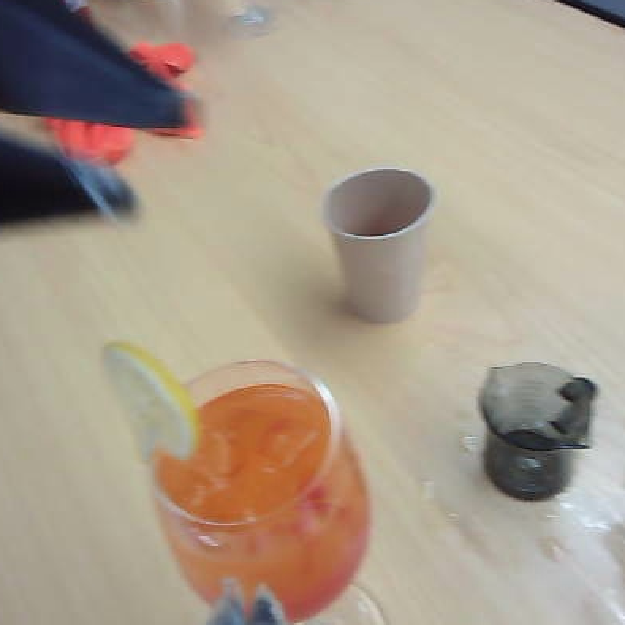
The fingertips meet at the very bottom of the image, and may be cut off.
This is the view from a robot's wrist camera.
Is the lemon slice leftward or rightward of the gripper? left
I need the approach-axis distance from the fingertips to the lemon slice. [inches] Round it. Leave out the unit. 5
